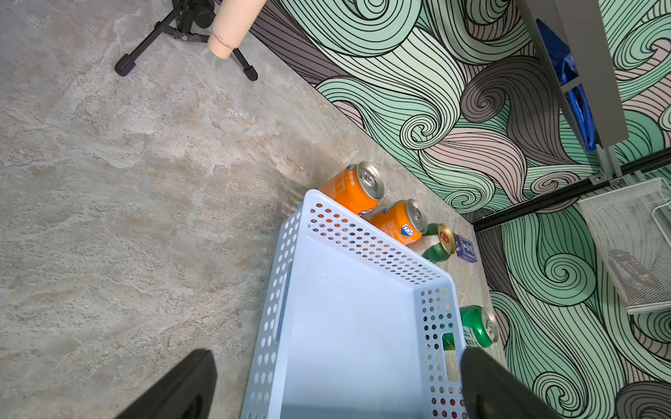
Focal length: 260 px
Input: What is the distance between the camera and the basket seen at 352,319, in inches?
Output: 14.8
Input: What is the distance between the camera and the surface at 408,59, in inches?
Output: 21.2
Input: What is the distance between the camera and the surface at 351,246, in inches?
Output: 15.6
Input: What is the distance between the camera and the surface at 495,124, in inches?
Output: 25.4
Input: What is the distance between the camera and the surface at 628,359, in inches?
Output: 23.0
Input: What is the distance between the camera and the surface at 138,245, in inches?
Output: 9.5
